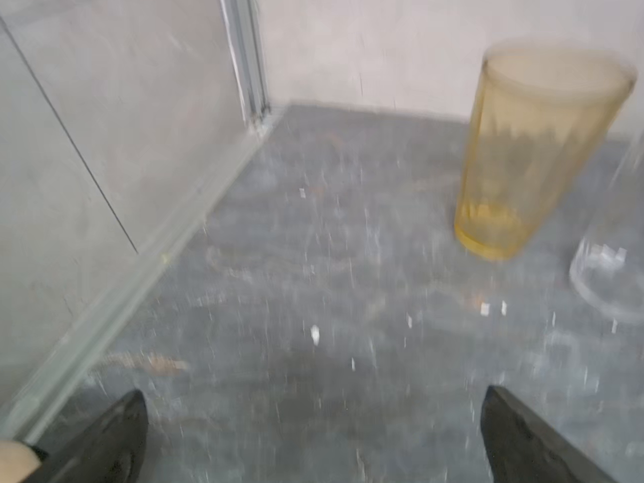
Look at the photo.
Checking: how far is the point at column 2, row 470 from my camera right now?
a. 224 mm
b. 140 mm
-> b.
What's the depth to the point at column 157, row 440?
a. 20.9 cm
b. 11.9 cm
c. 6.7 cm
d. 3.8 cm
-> a.
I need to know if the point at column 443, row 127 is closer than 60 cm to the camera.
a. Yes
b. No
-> a.
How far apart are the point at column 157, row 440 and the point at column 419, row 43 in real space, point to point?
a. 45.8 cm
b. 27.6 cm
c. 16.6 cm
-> a.
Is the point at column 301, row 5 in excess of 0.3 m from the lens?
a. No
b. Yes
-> b.
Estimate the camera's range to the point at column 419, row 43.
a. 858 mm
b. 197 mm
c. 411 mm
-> c.
